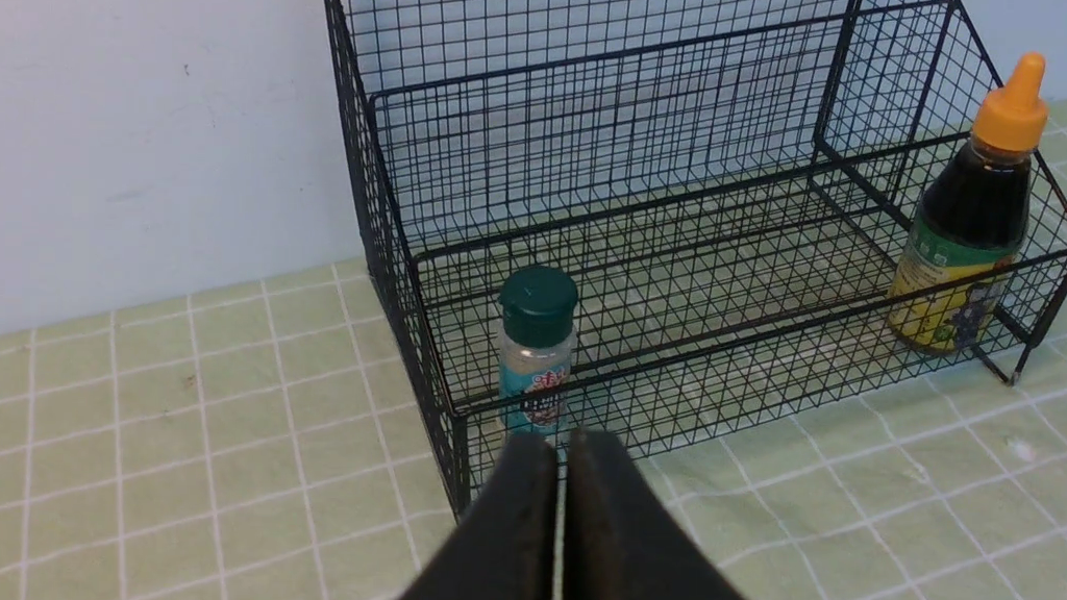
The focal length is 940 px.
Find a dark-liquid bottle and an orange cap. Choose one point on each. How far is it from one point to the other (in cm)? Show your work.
Dark-liquid bottle: pixel (971, 216), depth: about 50.8 cm
Orange cap: pixel (1013, 111), depth: about 47.5 cm
Offset across the image: about 5.1 cm
Depth offset = 50.8 - 47.5 = 3.3 cm
Total distance = sqrt(offset across the image^2 + depth offset^2) = sqrt(5.1^2 + 3.3^2) = 6.1 cm
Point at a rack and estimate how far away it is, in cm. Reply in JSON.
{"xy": [666, 83], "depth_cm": 66.3}
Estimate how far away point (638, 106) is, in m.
0.667
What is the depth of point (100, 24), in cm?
50.5
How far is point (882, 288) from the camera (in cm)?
65.9
